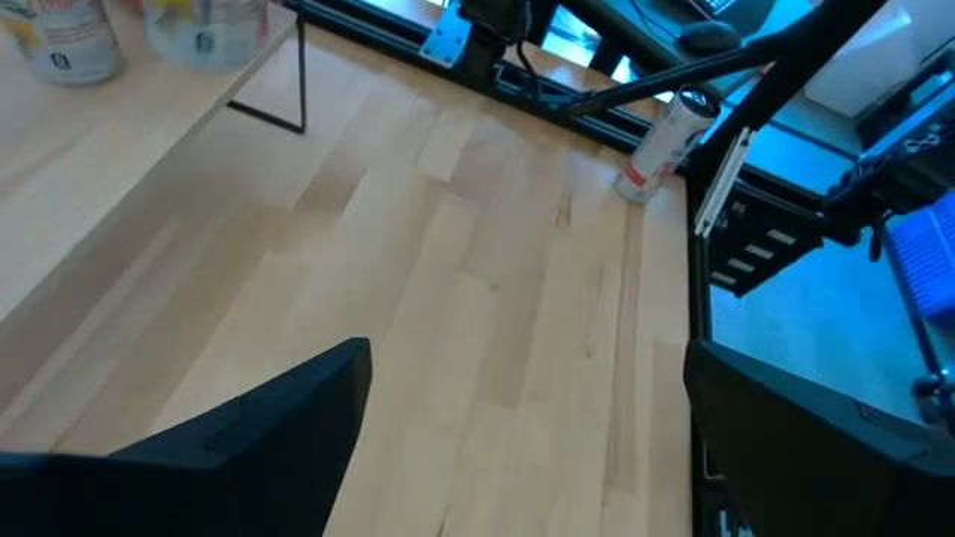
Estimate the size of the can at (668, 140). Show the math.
Physical size ≈ 15.9 cm
Edges: (625, 197), (707, 92)
Size in the image = √((707 - 625)² + (197 - 92)²) = 133 px
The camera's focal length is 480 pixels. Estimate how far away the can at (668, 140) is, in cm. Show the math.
Depth = focal length × physical size / size in the image = 480 × 15.9 / 133 = 57.4 cm
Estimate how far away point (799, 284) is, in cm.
197.5
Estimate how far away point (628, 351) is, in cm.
53.4
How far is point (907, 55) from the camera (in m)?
2.67
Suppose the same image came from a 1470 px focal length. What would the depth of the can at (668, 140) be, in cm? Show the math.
Depth = focal length × physical size / size in the image = 1470 × 15.9 / 133 = 175.7 cm
